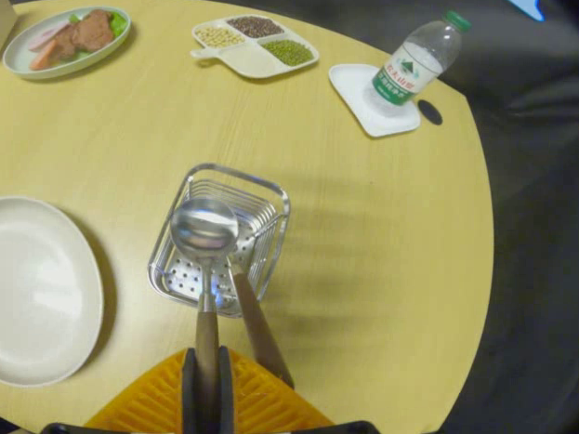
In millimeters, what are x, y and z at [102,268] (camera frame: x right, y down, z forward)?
(-173, 55, 243)

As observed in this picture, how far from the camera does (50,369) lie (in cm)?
18.2

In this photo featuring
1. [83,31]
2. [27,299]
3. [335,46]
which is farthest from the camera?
[335,46]

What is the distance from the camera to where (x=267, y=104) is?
35.6 cm

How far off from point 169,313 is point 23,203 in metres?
0.192

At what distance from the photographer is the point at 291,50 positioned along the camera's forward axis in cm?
39.0

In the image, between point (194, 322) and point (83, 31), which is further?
point (83, 31)

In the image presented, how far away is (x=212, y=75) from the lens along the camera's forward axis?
35.0 cm

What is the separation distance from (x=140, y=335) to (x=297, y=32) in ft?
1.800

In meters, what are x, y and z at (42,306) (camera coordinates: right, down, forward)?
(-0.227, 0.097, 0.205)

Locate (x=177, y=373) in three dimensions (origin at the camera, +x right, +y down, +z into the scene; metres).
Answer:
(-0.043, 0.076, 0.106)

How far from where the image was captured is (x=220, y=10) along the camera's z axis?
41.1 centimetres

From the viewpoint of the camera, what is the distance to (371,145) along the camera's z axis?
382mm

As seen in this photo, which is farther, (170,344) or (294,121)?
(294,121)

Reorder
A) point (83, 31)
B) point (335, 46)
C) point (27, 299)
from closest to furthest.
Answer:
point (27, 299), point (83, 31), point (335, 46)

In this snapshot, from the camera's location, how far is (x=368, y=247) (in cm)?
33.4

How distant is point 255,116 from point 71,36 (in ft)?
1.033

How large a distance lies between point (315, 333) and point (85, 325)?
22.2cm

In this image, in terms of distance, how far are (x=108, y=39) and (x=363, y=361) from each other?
0.574 m

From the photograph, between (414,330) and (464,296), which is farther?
(464,296)

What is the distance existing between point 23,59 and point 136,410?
0.542 m

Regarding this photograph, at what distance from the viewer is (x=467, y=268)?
0.378 metres

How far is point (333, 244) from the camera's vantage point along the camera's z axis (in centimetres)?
32.2
